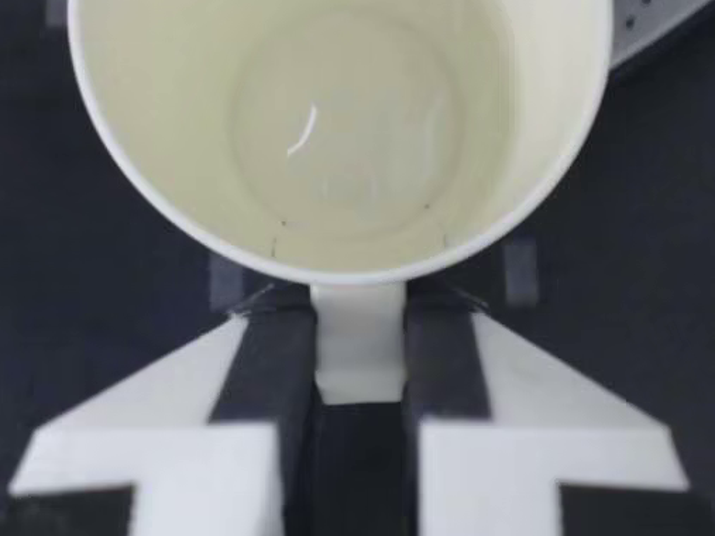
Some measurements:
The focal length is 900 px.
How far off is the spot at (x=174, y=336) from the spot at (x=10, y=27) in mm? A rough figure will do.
approximately 110 millimeters
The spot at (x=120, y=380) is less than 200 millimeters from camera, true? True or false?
false
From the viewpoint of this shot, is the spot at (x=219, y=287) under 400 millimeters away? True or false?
true
